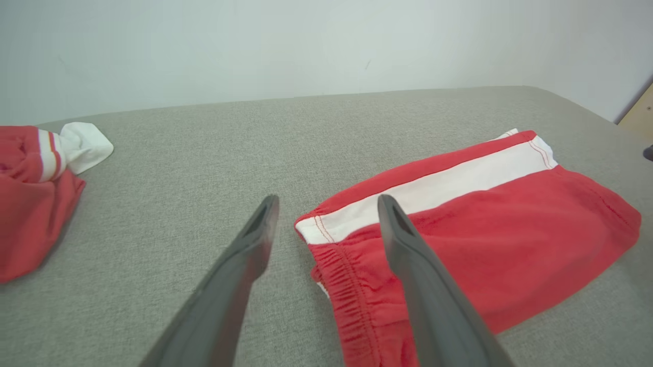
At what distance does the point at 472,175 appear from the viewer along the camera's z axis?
246 millimetres

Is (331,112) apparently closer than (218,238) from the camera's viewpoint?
No

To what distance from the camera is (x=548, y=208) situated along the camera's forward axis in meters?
0.224

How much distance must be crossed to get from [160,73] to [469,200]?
54.3 centimetres

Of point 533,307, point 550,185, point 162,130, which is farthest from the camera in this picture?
point 162,130

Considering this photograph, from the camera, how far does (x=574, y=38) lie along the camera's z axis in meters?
0.685

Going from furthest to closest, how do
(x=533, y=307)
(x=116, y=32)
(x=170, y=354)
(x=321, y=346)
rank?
(x=116, y=32)
(x=533, y=307)
(x=321, y=346)
(x=170, y=354)

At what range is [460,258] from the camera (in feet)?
0.572

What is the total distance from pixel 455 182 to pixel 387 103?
7.70 inches

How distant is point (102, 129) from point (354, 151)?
310 millimetres

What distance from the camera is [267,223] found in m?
0.089

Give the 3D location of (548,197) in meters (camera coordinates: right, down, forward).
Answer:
(0.219, 0.021, 0.238)

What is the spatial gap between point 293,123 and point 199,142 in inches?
4.36

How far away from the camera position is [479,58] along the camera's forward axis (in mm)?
641

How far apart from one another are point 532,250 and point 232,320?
0.227 meters

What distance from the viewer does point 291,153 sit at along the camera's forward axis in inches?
10.52

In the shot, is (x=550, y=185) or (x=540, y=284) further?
(x=550, y=185)

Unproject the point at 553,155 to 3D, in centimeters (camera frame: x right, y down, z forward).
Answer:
(29.1, -2.6, 30.8)

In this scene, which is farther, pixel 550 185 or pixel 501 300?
pixel 550 185

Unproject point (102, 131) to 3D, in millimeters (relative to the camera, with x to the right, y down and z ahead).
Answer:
(-274, -55, 299)

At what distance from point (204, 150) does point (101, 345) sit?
0.588ft

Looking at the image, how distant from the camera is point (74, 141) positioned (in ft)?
0.866

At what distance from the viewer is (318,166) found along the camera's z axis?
252 millimetres
